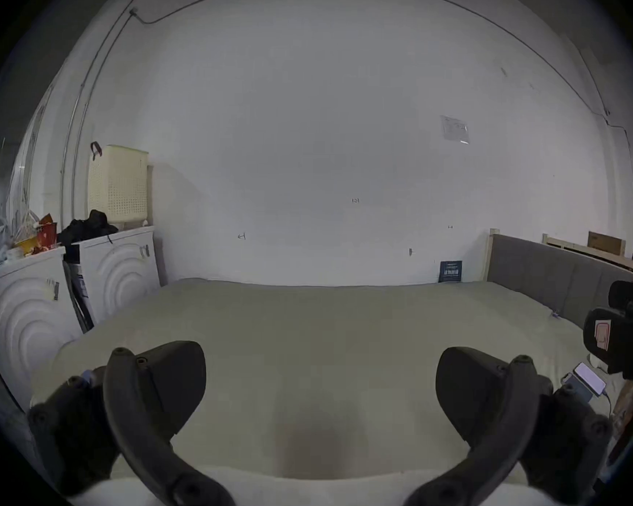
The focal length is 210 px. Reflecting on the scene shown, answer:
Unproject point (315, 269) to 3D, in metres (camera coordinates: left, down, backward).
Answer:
(0.003, 0.095, -1.157)

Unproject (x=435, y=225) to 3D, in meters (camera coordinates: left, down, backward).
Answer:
(-0.705, -0.162, -1.089)

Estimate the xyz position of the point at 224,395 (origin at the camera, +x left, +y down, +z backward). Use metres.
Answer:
(0.214, 0.328, -0.371)

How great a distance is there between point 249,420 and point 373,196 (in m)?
1.095

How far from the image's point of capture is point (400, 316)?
0.745m

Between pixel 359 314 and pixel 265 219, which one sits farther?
pixel 265 219

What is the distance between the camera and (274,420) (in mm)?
320

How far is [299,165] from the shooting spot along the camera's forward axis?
1052mm

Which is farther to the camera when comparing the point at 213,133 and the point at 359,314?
the point at 213,133

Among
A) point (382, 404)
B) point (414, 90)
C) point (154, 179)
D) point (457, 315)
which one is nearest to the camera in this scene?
point (382, 404)

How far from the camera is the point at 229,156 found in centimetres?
104.9

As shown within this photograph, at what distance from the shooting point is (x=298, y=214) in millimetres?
1104

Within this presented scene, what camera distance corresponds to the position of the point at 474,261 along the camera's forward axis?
1120mm

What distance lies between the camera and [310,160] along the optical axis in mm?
1045

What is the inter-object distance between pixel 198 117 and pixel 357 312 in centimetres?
145.9

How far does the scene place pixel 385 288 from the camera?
3.450 ft

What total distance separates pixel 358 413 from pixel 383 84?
150.5 centimetres

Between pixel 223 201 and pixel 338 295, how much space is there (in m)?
0.833

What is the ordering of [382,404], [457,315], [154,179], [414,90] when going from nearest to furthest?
[382,404] < [457,315] < [414,90] < [154,179]

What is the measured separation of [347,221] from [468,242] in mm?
821

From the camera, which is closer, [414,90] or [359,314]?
[359,314]

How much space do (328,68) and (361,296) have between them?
1.332 meters

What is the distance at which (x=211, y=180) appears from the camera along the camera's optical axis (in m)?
1.081
